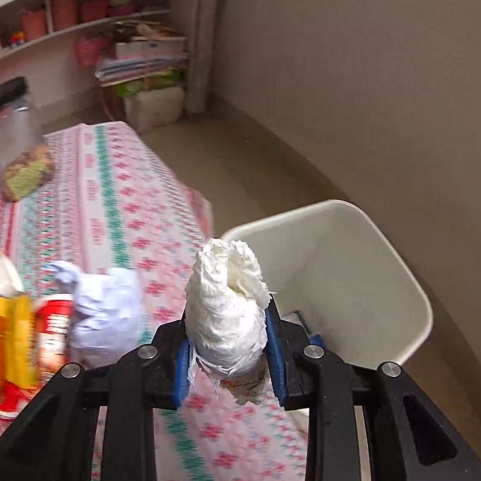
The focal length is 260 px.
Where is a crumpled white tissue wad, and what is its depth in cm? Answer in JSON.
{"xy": [225, 310], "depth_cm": 8.0}
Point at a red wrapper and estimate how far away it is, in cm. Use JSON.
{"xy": [54, 332], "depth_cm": 13.9}
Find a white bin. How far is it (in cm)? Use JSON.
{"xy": [395, 272], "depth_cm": 29.2}
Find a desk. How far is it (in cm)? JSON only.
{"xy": [119, 213], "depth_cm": 29.1}
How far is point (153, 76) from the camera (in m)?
0.730
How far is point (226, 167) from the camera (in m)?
0.774
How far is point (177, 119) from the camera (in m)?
0.915
